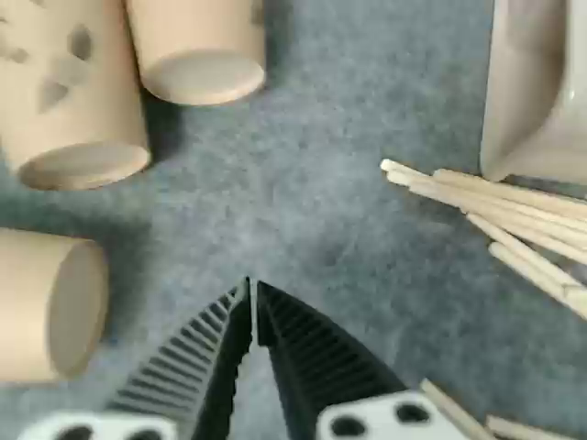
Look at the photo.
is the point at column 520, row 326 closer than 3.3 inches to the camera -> no
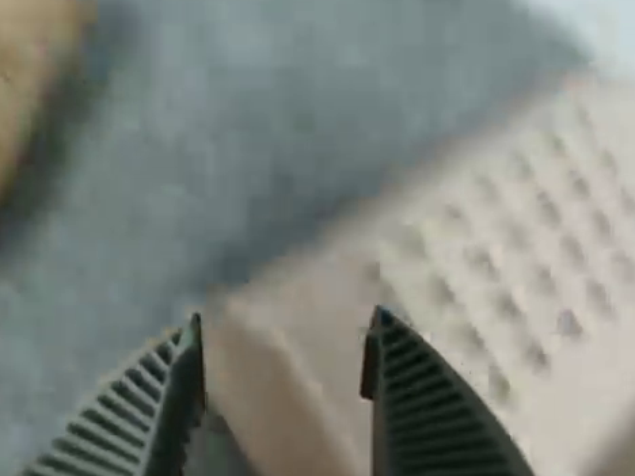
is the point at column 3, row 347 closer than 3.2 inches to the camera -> no
